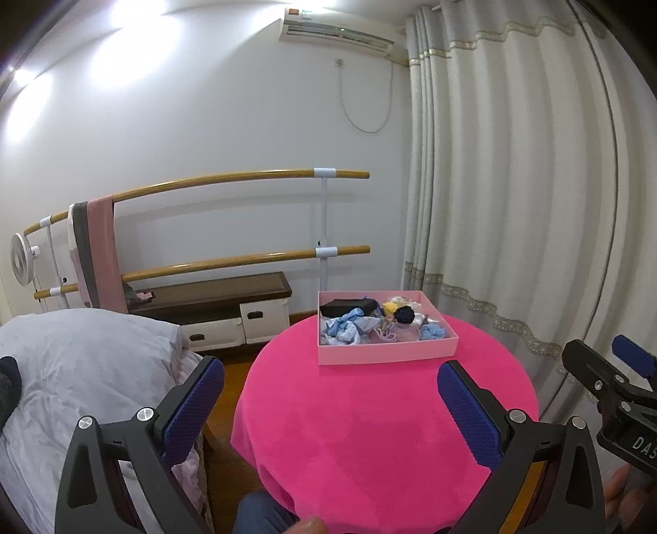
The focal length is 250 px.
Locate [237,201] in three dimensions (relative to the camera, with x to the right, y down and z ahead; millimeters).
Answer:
(-630, -521, 1615)

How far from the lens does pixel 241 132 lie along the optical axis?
55.70 inches

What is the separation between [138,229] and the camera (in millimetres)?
1430

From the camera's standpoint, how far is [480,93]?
3.109 ft

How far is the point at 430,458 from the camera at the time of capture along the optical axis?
323mm

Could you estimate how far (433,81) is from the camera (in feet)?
4.016

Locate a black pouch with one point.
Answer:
[349, 307]

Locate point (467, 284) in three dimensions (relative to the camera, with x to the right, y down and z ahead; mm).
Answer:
(860, 39, 1455)

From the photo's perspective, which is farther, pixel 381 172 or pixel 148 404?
pixel 381 172

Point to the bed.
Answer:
[82, 370]

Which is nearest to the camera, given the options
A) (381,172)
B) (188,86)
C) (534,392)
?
(534,392)

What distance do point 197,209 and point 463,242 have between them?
1.741 m

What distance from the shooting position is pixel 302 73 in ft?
4.440

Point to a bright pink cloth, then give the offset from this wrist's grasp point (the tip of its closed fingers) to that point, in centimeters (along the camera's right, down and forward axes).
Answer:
(370, 431), offset (6.9, 23.0, 25.7)

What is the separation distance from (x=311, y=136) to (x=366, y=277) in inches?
47.88

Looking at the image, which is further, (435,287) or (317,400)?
(435,287)

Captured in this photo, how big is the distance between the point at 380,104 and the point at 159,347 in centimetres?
200.8

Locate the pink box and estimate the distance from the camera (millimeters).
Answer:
[386,349], 548 millimeters

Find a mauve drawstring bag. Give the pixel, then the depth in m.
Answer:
(400, 333), 0.625 m

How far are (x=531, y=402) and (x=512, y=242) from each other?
942 mm

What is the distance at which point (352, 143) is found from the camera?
1678 millimetres

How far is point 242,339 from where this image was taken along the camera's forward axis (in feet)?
5.341

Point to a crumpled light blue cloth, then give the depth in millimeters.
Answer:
[345,329], 592 millimeters
